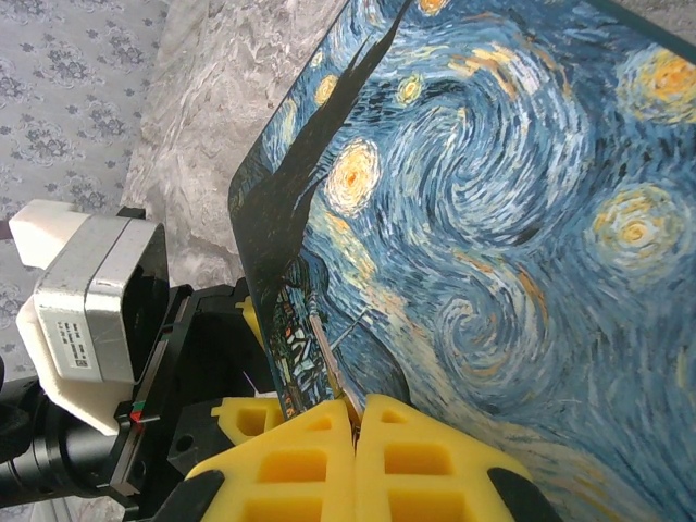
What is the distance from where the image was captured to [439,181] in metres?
0.101

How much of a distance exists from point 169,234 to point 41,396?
10.99 inches

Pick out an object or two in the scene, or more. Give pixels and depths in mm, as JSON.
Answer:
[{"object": "thin metal key", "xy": [330, 364], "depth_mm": 115}]

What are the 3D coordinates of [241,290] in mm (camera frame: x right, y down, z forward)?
(-50, 14, 196)

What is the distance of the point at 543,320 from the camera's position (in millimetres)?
78

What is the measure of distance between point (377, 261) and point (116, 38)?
2.374 feet

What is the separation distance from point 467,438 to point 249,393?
16.1cm

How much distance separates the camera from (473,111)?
0.098m

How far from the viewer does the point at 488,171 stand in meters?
0.092

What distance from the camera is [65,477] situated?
168 mm

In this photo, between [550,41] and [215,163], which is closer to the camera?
[550,41]

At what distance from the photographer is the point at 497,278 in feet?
0.281

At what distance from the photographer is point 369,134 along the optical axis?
0.123 meters

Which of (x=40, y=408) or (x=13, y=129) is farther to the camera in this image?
(x=13, y=129)

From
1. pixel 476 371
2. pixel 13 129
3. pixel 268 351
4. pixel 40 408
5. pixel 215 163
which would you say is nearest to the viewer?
pixel 476 371

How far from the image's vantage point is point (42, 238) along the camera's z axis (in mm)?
137

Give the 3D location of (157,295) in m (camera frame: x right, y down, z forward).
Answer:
(-0.072, 0.013, 0.158)

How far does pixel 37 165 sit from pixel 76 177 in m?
0.048
